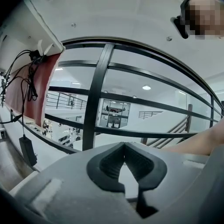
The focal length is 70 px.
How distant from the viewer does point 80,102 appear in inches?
207.13

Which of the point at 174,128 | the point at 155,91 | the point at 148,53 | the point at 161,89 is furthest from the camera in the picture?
the point at 155,91

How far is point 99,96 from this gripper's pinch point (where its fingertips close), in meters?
0.262

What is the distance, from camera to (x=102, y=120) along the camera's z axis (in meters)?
8.367

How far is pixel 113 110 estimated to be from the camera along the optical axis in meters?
8.336

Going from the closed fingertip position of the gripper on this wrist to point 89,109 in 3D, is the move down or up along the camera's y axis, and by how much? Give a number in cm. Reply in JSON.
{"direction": "up", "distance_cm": 5.8}

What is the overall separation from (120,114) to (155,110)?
4.471 metres

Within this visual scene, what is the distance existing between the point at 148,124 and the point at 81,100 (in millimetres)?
5115

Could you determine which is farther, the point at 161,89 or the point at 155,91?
the point at 155,91

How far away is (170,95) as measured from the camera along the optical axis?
9.855ft

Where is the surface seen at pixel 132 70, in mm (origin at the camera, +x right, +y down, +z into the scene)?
(105, -234, 318)

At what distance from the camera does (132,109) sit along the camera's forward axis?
7.922 metres

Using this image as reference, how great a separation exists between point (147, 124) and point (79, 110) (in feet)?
16.150

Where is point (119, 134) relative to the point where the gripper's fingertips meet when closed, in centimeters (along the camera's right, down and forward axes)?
(0.9, 6.6, 21.7)

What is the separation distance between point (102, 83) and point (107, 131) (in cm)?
24.0

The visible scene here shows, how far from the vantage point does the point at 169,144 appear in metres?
1.618

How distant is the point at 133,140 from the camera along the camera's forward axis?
1.803 m

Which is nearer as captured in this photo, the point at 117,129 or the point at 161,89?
the point at 117,129

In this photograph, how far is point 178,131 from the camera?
1.613 metres

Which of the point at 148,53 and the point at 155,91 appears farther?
the point at 155,91

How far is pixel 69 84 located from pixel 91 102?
6271 millimetres

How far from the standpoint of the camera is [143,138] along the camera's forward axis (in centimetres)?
169.7

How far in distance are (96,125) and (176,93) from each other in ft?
14.416

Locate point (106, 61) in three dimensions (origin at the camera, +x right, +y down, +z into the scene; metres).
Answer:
(-0.039, -0.277, 0.313)

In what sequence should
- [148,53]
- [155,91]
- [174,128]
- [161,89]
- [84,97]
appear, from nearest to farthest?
1. [148,53]
2. [174,128]
3. [161,89]
4. [155,91]
5. [84,97]

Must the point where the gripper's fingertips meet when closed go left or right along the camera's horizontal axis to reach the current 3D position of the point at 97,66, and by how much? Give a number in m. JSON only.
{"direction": "left", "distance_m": 0.110}

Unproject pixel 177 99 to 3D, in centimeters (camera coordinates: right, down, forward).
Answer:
(355.0, -67.2, 253.8)
